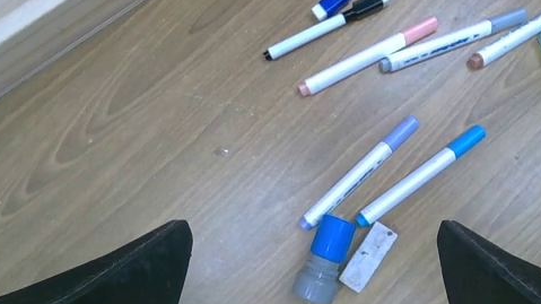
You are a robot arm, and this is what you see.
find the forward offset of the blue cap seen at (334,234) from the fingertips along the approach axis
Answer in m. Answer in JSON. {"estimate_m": 0.095}
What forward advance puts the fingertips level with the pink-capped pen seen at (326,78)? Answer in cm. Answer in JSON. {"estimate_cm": 20.5}
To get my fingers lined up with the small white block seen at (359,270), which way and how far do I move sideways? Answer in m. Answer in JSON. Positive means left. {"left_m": -0.028}
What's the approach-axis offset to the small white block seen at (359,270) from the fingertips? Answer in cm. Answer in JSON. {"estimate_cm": 8.1}
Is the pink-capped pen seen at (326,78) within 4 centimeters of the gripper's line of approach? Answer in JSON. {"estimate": false}
